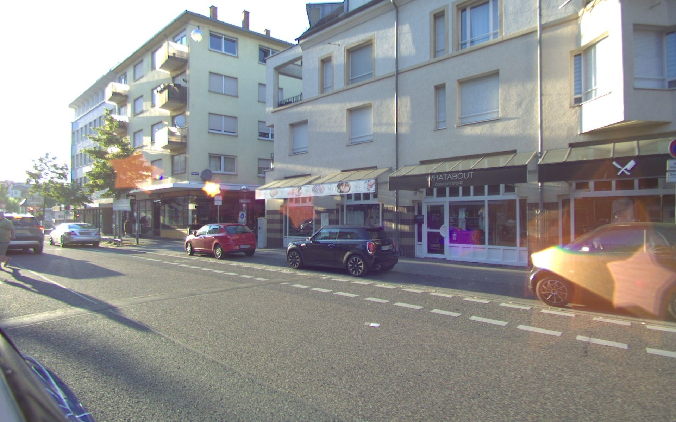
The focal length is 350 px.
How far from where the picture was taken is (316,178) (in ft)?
56.8

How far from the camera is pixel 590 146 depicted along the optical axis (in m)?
10.2

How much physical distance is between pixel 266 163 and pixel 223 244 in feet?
53.1

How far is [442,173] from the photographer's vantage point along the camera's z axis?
38.1 ft

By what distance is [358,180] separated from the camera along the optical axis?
1593cm

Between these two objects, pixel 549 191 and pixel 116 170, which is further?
pixel 116 170

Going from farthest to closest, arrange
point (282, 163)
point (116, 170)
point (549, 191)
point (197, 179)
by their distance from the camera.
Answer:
point (197, 179) > point (116, 170) > point (282, 163) > point (549, 191)

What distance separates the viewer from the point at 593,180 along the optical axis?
9.90 m

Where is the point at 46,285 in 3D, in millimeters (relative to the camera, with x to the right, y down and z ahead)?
(-6362, 1635, 7807)

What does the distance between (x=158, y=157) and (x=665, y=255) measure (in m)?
31.3

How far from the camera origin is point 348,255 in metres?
9.87

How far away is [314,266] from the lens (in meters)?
10.9

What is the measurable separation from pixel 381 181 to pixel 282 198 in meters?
4.98

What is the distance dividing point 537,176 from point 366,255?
19.9ft

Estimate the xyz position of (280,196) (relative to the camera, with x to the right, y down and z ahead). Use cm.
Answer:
(-251, -65, 1701)

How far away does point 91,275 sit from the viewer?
9.30 meters

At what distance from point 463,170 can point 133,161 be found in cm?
2090

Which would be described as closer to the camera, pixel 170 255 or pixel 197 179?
pixel 170 255

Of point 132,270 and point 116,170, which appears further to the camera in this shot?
point 116,170

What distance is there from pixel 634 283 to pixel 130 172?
2570 centimetres

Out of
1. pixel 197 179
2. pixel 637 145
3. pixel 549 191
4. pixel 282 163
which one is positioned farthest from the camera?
pixel 197 179

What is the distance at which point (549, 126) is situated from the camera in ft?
35.3

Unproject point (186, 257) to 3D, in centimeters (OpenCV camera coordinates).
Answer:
(-648, 206, 1557)
